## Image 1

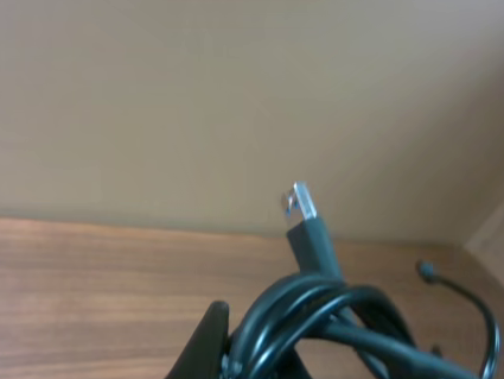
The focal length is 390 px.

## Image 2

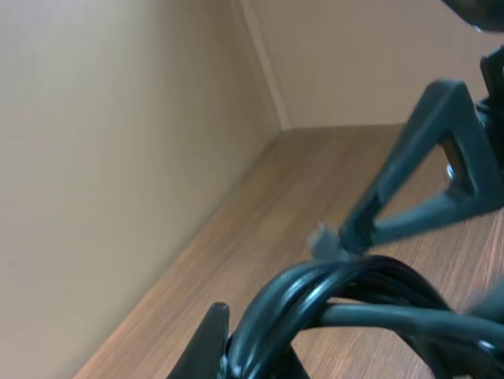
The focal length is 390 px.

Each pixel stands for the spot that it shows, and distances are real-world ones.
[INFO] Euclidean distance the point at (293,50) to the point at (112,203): 21.2 inches
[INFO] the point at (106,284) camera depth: 25.7 inches
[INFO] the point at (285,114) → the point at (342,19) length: 11.6 inches
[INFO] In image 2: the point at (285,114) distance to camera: 40.4 inches
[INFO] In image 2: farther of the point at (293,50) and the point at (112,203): the point at (293,50)
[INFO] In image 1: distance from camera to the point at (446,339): 25.7 inches
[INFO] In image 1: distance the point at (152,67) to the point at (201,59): 2.6 inches
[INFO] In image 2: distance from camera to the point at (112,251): 25.9 inches
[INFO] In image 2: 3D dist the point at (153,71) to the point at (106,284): 15.3 inches
